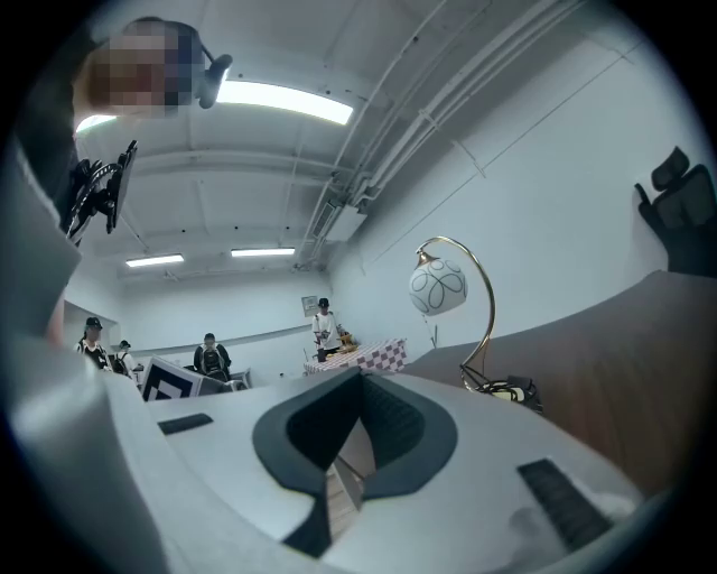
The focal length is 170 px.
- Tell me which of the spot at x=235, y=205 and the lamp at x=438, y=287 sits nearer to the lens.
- The lamp at x=438, y=287
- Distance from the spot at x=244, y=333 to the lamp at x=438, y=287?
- 4.01 m
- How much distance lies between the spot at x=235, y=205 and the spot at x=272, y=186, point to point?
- 0.71 m
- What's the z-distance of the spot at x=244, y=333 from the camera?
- 3.13 m
